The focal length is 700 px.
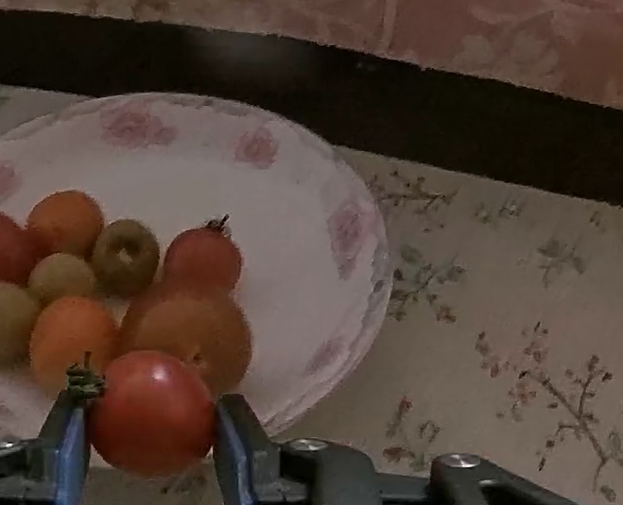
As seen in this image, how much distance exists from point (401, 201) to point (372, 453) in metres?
0.125

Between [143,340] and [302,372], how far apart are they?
0.175 feet

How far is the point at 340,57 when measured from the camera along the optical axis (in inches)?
12.12

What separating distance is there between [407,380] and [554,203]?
12.5 centimetres

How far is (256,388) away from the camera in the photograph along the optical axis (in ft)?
0.753

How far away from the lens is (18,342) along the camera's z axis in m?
0.224

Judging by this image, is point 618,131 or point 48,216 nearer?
point 48,216

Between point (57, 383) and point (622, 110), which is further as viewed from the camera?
point (622, 110)

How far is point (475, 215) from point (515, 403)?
9.6cm

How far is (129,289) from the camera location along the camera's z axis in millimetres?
251

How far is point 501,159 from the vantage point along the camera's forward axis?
0.323 metres

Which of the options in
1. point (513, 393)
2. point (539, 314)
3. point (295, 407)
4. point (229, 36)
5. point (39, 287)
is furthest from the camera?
point (229, 36)

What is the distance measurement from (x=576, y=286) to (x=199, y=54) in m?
0.202

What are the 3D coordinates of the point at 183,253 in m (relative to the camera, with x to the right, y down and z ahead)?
(-0.045, 0.000, 0.248)

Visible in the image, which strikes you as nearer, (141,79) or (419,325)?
(419,325)

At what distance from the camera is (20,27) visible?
332 millimetres

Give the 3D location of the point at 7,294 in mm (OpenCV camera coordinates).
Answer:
(-104, 15, 226)

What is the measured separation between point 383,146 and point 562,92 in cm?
9.1

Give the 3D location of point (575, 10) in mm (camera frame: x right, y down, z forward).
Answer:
(114, -98, 268)

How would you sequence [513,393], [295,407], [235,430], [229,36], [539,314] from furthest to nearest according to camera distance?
[229,36], [539,314], [513,393], [295,407], [235,430]

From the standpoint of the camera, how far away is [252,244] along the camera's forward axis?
283mm

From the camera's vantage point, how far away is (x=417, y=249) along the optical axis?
29.8 centimetres

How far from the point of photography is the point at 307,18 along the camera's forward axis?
298 millimetres
